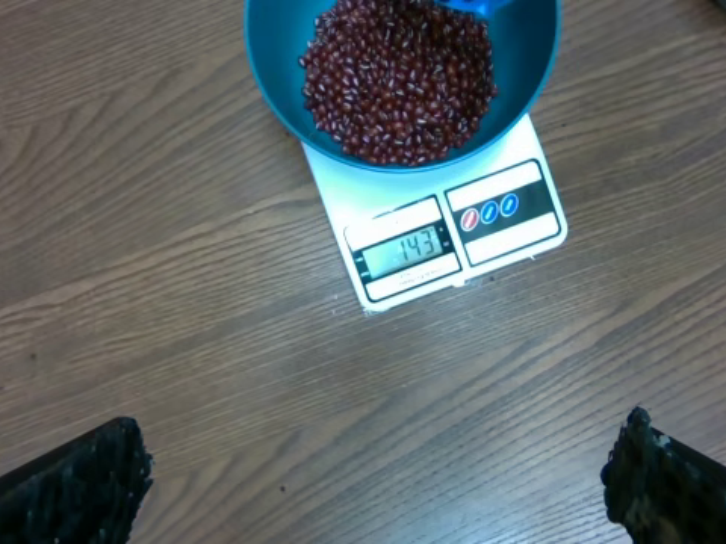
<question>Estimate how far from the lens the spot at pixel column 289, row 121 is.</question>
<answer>Looks like 26.5 cm.</answer>
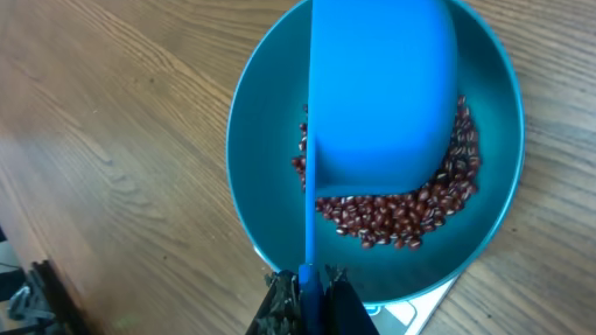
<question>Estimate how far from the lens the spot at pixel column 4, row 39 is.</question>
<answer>Looks like 74.5 cm.</answer>
